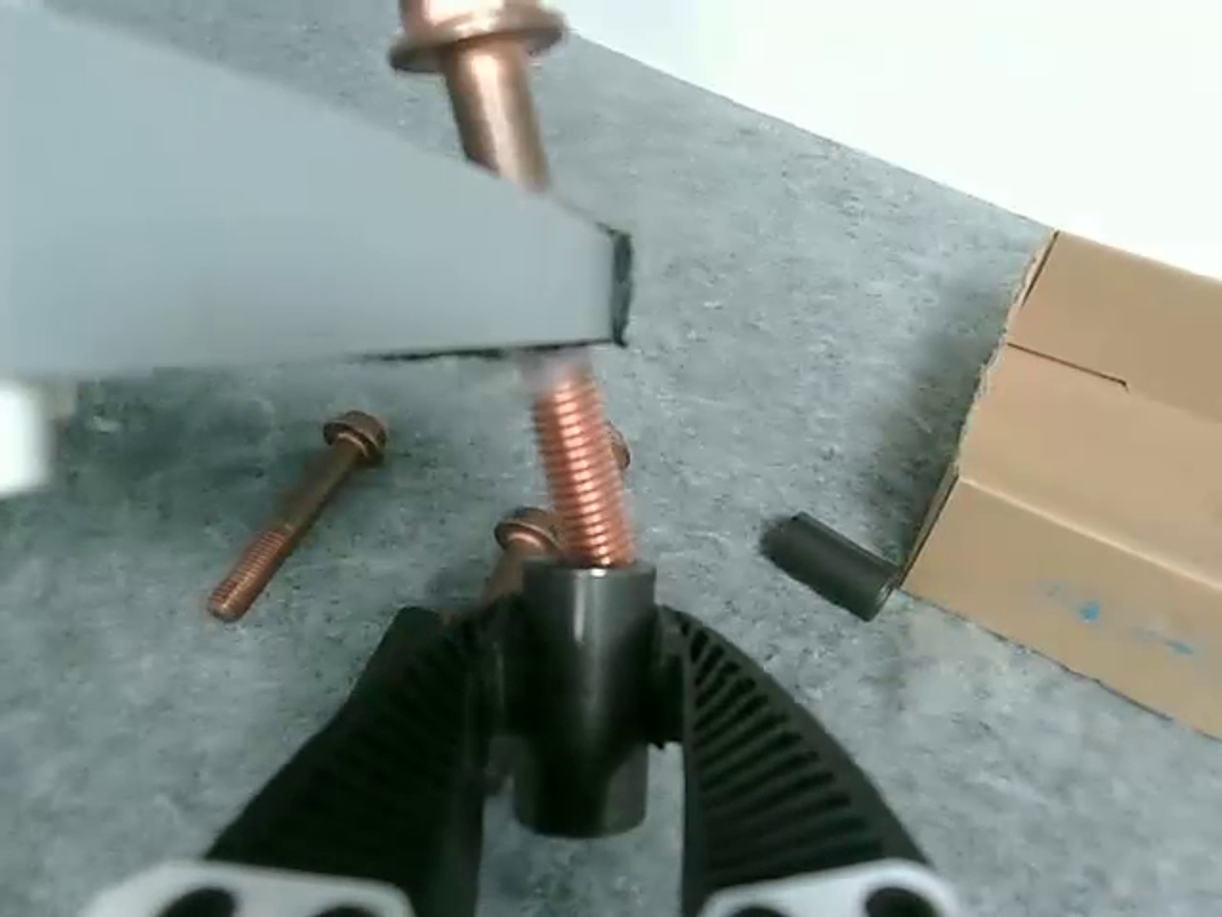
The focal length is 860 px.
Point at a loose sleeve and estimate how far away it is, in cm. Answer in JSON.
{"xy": [833, 562], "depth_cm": 24.8}
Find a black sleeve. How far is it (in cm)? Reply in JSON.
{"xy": [579, 696], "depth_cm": 11.8}
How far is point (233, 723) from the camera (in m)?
0.212
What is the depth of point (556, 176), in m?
0.418
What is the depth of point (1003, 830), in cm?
20.8
